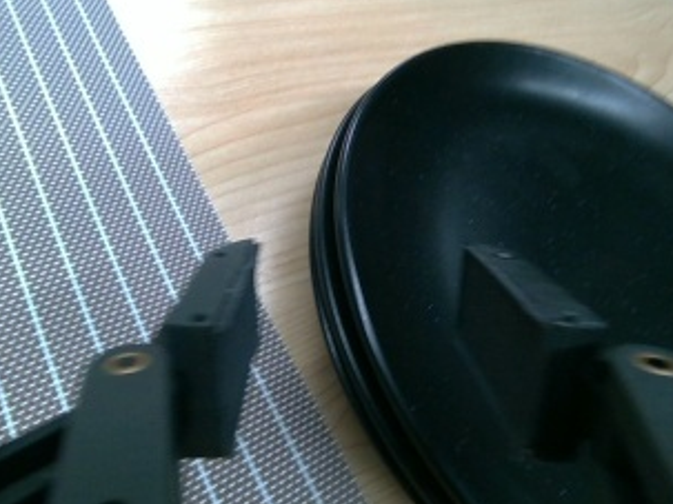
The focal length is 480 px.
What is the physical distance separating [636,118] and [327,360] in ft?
0.588

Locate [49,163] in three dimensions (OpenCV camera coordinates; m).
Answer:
(-0.097, -0.030, 0.159)

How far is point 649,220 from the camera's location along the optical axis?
0.214m

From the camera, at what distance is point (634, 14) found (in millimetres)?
393

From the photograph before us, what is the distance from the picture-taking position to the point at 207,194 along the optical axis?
0.573 feet

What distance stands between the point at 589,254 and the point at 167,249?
6.58 inches

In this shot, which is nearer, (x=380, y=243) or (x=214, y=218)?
(x=380, y=243)

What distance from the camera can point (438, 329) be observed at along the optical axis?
147mm

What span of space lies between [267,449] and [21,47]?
173 millimetres

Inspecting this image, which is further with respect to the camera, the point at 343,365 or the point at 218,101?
the point at 218,101

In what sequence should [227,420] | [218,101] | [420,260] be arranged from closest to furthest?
[227,420] < [420,260] < [218,101]

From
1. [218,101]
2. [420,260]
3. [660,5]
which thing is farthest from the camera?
[660,5]

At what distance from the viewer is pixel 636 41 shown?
370 millimetres

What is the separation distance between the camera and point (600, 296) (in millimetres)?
195

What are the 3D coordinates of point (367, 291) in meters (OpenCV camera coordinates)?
(0.008, 0.011, 0.129)

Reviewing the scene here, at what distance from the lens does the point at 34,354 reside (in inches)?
5.10

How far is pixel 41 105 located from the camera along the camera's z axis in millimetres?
169

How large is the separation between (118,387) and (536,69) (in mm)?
210

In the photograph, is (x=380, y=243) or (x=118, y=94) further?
(x=118, y=94)

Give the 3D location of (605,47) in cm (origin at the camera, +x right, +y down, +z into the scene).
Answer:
(19.0, -14.5, 34.6)

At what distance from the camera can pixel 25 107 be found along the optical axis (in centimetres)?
16.6

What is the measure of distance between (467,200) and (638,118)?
0.326 feet

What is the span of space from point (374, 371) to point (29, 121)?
146 millimetres
